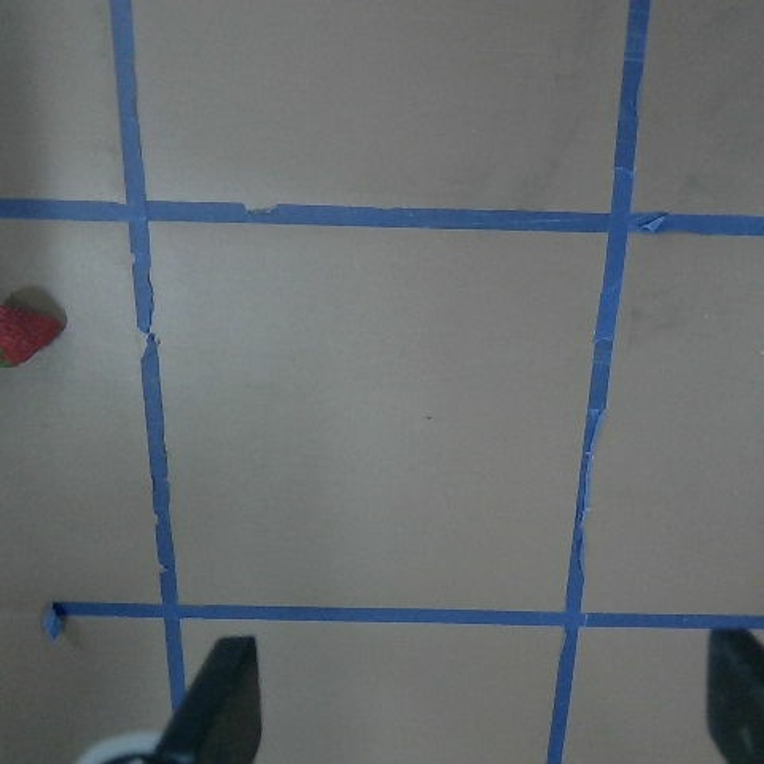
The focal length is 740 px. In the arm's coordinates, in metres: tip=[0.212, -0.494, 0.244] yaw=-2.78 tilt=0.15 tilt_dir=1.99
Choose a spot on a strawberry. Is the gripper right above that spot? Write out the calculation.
Strawberry: at (11, 335)
Spot straight below the gripper: (444, 375)
Offset right in the picture ~ -0.214 m
Offset up in the picture ~ 0.033 m
Picture right, in the arm's axes = (cos(yaw), sin(yaw)) = (cos(-2.78), sin(-2.78)) = (-0.935, -0.354)
Picture up, in the arm's axes = (-sin(yaw), cos(yaw)) = (0.354, -0.935)
Move = offset right * picture right + offset up * picture up = -0.214 * (-0.935, -0.354) + 0.033 * (0.354, -0.935) = (0.212, 0.045) m
Goal = tip + move = (0.212, -0.494) + (0.212, 0.045) = (0.424, -0.449) m
Distance to move = sqrt(0.212**2 + 0.045**2) = 0.217 m
Lined up (within 0.02 m)? 0.217 >= 0.02, so no
